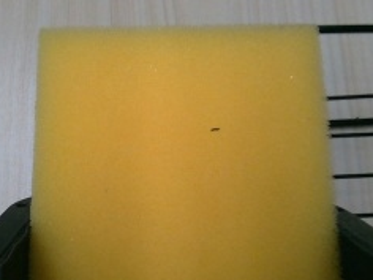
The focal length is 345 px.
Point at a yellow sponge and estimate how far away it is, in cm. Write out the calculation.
Location: (179, 196)
Edge pixels: (32, 202), (332, 202)
Size in the image = 332 − 32 = 300 px
True size ≈ 6.7 cm
Distance = focal length × true size / size in the image = 345 × 6.7 / 300 = 7.7 cm
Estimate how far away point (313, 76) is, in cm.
7.8
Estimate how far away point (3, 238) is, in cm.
7.2
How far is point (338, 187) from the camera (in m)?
0.18
